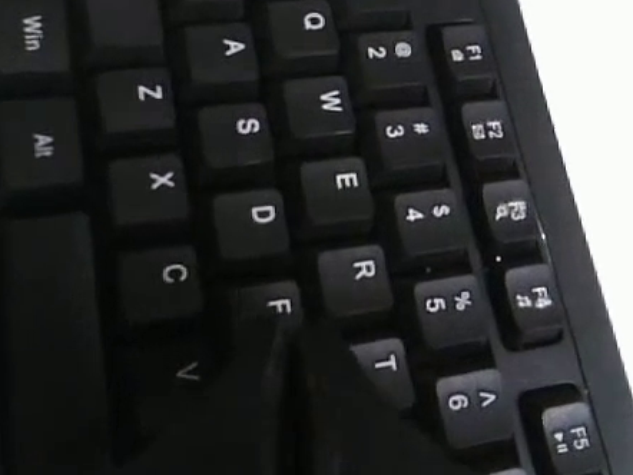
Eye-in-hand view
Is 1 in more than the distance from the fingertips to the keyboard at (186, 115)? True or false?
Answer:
false
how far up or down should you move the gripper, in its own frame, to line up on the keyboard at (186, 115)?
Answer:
up by 1.6 in
